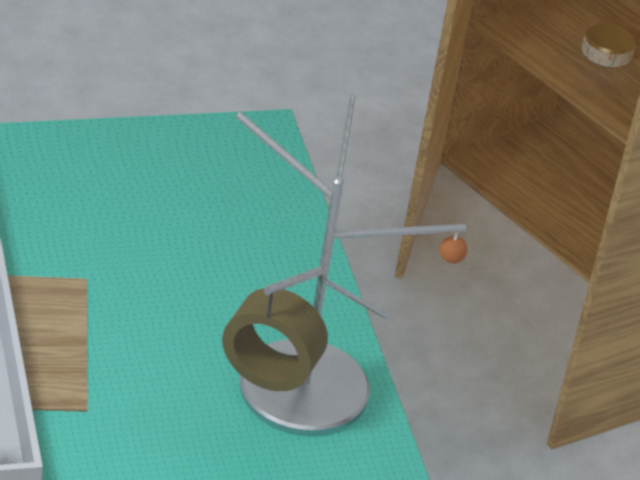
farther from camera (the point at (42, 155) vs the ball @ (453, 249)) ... point at (42, 155)
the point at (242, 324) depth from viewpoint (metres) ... 2.38
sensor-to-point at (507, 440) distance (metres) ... 3.42
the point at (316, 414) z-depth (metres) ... 2.46
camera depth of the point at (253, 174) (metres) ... 2.79
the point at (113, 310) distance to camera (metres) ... 2.57
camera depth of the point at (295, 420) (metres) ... 2.45
